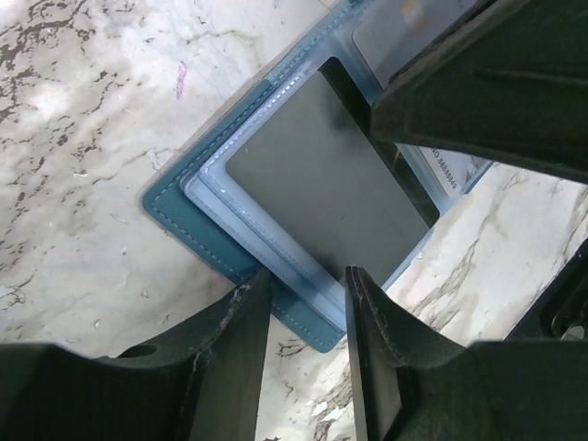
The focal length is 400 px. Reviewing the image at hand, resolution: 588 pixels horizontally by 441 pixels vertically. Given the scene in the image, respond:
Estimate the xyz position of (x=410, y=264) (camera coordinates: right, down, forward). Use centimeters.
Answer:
(5.5, 2.1, 18.4)

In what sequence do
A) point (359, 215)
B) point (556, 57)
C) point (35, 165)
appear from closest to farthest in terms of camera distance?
1. point (556, 57)
2. point (35, 165)
3. point (359, 215)

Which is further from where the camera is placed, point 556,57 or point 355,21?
point 355,21

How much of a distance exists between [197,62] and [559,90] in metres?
0.105

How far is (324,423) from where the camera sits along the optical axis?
19.2 centimetres

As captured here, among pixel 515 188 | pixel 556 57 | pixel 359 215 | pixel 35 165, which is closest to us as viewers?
pixel 556 57

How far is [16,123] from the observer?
0.113 metres

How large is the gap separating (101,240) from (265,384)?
0.295 feet

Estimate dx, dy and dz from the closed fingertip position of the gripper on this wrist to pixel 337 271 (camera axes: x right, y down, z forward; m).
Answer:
(0.012, 0.000, 0.012)

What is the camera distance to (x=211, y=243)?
5.63 inches

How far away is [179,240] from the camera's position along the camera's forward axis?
139 millimetres

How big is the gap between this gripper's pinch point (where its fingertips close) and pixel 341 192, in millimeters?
34

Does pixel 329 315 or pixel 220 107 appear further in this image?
pixel 329 315

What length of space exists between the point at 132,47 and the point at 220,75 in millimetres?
26

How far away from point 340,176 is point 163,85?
2.67 inches

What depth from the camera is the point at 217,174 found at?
0.133 meters

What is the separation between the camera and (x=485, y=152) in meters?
0.111

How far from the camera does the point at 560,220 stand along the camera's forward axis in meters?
0.237

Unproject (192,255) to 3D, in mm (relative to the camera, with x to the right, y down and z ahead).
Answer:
(-35, 12, 143)

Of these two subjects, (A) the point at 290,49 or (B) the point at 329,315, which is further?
(B) the point at 329,315

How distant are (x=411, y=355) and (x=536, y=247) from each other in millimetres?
209

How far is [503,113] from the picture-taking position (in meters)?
0.107

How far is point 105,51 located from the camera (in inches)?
4.62

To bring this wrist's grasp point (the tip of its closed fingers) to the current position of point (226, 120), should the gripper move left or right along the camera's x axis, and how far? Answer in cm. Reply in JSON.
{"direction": "left", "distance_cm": 2.8}

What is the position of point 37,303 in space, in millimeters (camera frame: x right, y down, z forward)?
(-78, 25, 127)

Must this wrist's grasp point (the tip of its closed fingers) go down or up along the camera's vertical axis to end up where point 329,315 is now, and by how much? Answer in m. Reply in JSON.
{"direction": "down", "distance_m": 0.020}

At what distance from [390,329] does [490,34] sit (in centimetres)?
7.9
